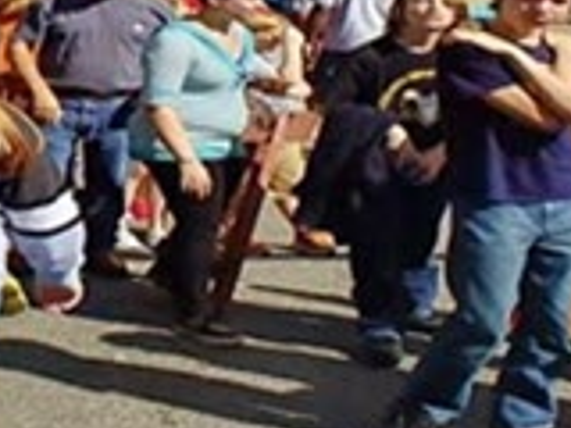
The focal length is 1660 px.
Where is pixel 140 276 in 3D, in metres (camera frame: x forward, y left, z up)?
(7.26, 0.62, -0.27)

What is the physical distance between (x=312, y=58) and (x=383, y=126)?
349 cm

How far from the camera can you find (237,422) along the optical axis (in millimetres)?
5296

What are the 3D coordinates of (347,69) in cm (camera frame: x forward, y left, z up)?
(638, -22, 54)

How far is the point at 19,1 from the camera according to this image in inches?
260

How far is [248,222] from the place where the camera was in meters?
6.44

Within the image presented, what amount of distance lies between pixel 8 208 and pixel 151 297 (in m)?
3.02

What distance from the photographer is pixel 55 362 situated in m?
5.83

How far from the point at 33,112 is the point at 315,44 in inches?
142

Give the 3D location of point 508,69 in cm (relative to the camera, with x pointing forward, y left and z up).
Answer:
(459, -56, 38)

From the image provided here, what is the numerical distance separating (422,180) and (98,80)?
1466 millimetres

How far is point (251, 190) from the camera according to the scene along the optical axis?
255 inches

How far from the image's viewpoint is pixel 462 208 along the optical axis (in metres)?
4.77

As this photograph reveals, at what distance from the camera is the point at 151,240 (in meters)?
7.99

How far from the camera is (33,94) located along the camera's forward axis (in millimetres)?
6201

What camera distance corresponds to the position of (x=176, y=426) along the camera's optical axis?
17.1 ft
